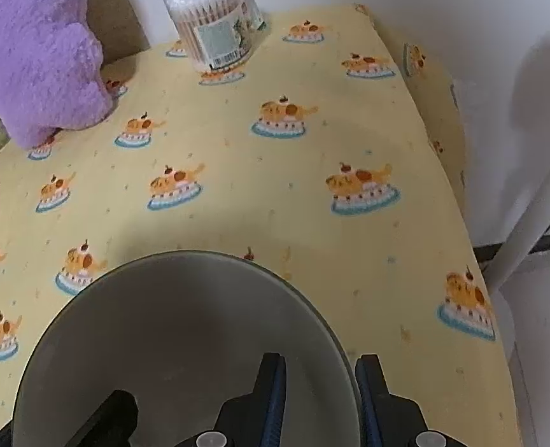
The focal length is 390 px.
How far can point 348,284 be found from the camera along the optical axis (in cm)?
18.4

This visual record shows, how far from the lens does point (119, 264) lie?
0.222m

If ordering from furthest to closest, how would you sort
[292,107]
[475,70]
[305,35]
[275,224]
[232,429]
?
[475,70], [305,35], [292,107], [275,224], [232,429]

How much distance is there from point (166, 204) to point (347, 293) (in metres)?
0.124

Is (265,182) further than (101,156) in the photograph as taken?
No

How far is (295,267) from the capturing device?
0.195m

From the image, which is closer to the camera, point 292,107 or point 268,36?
point 292,107

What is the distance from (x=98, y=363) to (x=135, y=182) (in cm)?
14.6

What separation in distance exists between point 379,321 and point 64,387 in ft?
0.455

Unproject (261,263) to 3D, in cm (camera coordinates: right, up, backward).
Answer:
(-0.7, -2.1, -20.1)

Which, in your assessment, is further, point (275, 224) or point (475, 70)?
point (475, 70)

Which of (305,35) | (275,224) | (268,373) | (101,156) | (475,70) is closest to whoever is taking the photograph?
(268,373)

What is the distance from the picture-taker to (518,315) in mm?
793

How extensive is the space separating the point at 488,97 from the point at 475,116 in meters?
0.036

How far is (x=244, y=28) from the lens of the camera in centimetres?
28.8

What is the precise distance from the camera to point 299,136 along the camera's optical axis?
9.52 inches

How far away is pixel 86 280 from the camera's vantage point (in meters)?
0.222

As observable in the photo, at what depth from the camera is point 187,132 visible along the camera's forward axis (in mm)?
269

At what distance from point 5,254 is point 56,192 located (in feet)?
0.213

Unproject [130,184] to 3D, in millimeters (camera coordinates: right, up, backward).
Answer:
(-99, 28, -255)

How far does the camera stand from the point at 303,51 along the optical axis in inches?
11.62

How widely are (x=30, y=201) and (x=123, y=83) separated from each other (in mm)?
136

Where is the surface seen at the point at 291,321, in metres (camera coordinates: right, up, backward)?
(0.005, -0.030, -0.116)
